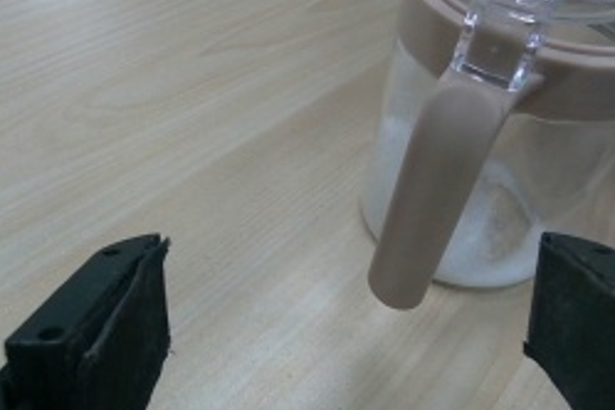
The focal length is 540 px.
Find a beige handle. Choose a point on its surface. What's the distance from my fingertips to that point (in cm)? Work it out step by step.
Where the fingertips would meet: pixel (354, 263), depth: about 11.4 cm
Beige handle: pixel (468, 107), depth: about 12.0 cm
Forward = object depth - fingertip depth = 12.0 - 11.4 = 0.6 cm
Right of the fingertips: about 2.6 cm
Down from the fingertips: about -3.4 cm
Straight-line distance = sqrt(forward^2 + right^2 + down^2) = sqrt(0.6^2 + 2.6^2 + (-3.4)^2) = 4.3 cm
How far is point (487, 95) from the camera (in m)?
0.120
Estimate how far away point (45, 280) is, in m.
0.180
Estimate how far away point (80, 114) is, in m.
0.242
